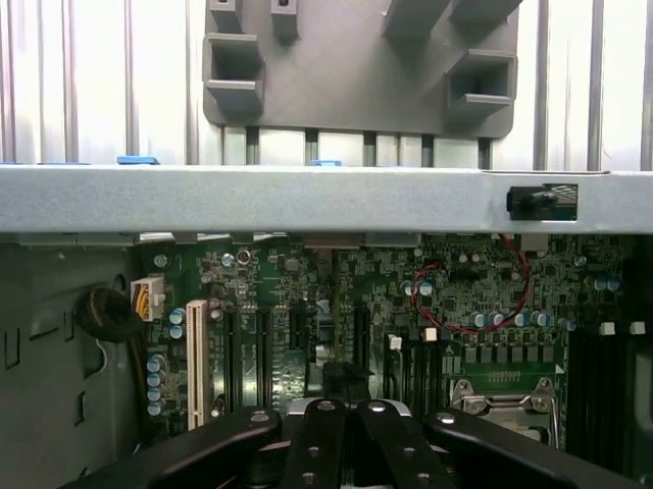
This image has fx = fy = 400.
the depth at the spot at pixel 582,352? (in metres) 0.262m
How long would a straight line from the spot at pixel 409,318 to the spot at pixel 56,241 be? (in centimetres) 19.5cm
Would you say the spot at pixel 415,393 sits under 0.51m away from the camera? yes
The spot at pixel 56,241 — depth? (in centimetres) 14.1cm
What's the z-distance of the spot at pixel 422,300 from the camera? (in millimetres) 257mm
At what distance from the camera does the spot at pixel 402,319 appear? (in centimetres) 25.4cm
